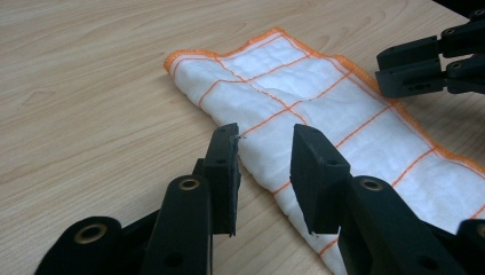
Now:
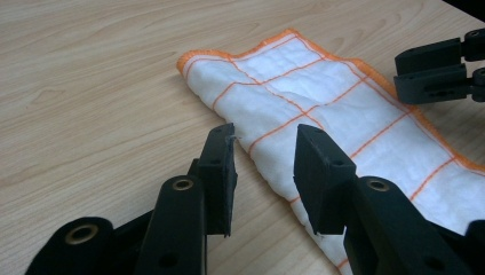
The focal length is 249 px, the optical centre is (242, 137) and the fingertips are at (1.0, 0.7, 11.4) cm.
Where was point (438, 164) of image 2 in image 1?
[418, 155]
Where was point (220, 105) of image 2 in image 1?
[206, 103]
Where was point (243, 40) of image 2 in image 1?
[230, 40]
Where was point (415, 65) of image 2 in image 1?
[395, 61]
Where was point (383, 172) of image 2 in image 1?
[364, 163]
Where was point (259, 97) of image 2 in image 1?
[243, 94]
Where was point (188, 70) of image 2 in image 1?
[174, 69]
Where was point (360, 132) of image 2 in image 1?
[343, 125]
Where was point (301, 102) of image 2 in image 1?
[285, 98]
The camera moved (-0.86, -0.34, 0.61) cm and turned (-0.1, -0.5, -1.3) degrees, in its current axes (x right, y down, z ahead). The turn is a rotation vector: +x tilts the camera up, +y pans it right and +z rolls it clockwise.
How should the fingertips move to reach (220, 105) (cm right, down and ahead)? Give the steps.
In image 1: (206, 103)
Lens distortion: small
Corrected for the turn = (206, 103) rotated by (0.1, 0.5, 1.3) degrees = (209, 102)
Disparity in x = 209 - 220 = -11 px
Pixels from centre = 209 - 242 = -33 px
Depth = (focal length × move right - pixels from centre × move ahead) / disparity = (249 × (-0.86) - (-33) × 0.61) / (-11) = (-214.14 - (-20.13)) / (-11) = -194.01 / (-11) = 17.6 cm
Right of the camera = (x - centre x) × depth / focal length = (220 - 242) × 17.6 / 249 = -1.6 cm
Down from the camera = (y - centre y) × depth / focal length = (105 - 137) × 17.6 / 249 = -2.3 cm
From the fingertips = (right, down, depth) - fingertips = (-1.6, -2.3, 17.6) - (1.0, 0.7, 11.4) = (-2.6, -3.0, 6.2) cm
Would closing now pinch that exact spot? no
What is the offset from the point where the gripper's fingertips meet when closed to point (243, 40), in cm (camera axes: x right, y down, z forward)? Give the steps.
In image 1: (230, 40)
Lens distortion: small
Corrected for the turn = (230, 40) rotated by (0.1, 0.5, 1.3) degrees = (234, 39)
Disparity in x = 234 - 243 = -9 px, too small to triangulate
Depth by eye ≈ 24.4 cm
Right of the camera = (x - centre x) × depth / focal length = (243 - 242) × 24.4 / 249 = 0.1 cm
Down from the camera = (y - centre y) × depth / focal length = (40 - 137) × 24.4 / 249 = -9.5 cm
From the fingertips = (right, down, depth) - fingertips = (0.1, -9.5, 24.4) - (1.0, 0.7, 11.4) = (-0.9, -10.2, 13.0) cm
Would closing now pinch that exact spot? no
